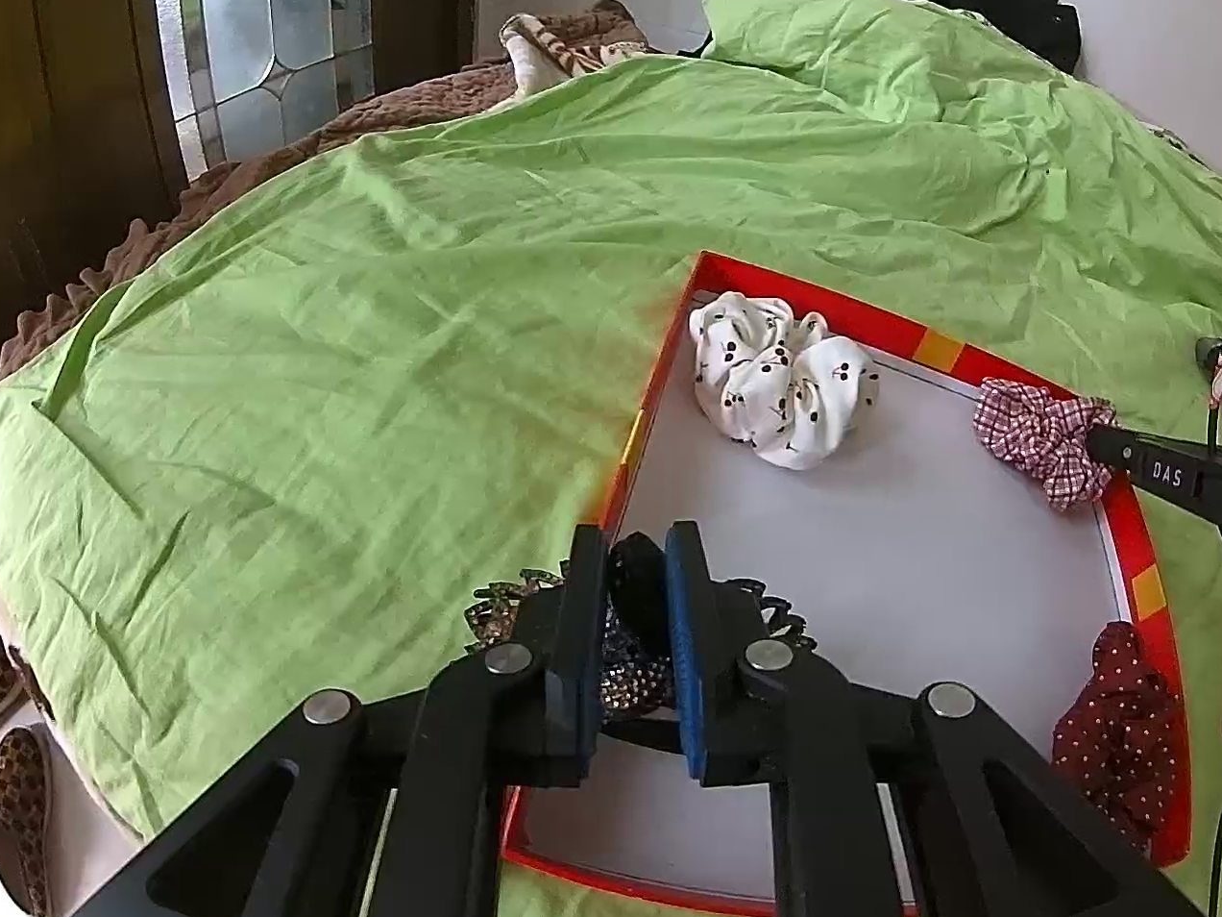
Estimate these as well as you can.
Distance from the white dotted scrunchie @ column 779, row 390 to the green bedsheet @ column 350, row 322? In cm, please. About 18.8 centimeters apart.
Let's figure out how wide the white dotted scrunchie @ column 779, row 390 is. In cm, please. About 7.9 centimeters across.
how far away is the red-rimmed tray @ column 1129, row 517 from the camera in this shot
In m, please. 0.226 meters.
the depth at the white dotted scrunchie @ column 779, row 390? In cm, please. Somewhere near 21.3 centimeters.
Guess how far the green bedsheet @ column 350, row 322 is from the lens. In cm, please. I'd say 24.6 centimeters.
